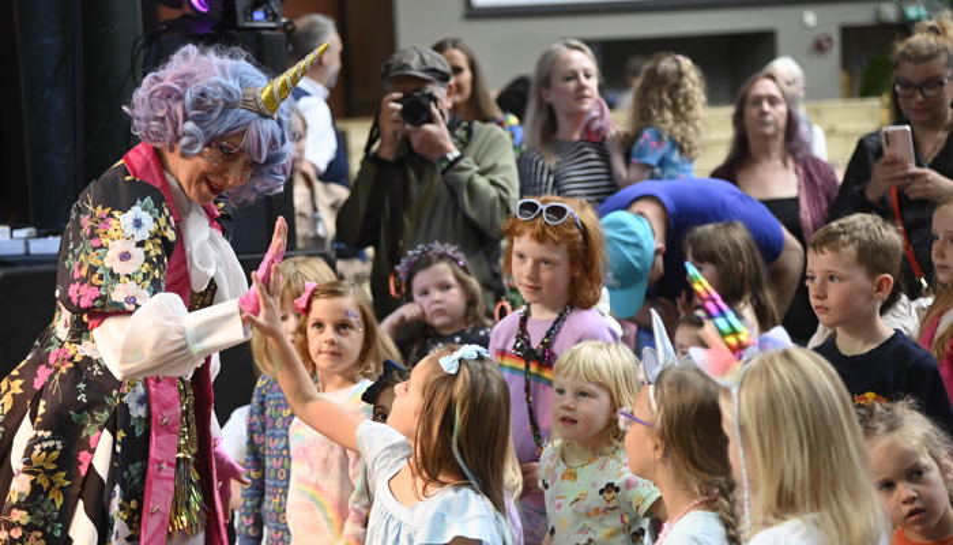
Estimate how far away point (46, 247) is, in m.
8.578
